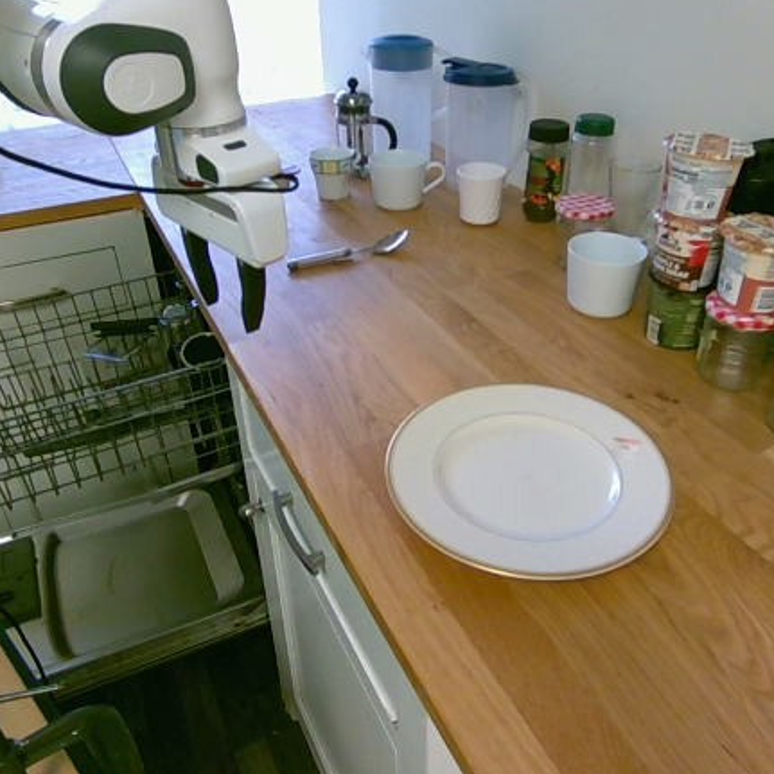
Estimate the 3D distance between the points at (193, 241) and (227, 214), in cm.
11.5
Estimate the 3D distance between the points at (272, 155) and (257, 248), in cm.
8.7
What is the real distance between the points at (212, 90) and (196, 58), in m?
0.031
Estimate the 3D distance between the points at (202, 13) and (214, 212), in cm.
17.9
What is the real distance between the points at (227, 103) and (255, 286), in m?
0.181
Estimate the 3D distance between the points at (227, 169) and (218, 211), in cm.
7.3
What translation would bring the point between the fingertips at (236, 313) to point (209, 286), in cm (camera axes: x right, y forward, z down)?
-3.3, 0.9, -3.1
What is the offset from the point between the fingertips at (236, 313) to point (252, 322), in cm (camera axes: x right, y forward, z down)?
2.8, -4.0, 1.2
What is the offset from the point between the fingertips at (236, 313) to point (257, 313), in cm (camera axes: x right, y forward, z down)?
3.4, -4.1, 0.2
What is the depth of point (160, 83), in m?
0.559
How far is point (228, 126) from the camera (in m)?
0.636
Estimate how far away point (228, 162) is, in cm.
61.4
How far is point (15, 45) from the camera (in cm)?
56.1
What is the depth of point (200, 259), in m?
0.765
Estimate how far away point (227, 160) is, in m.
0.615
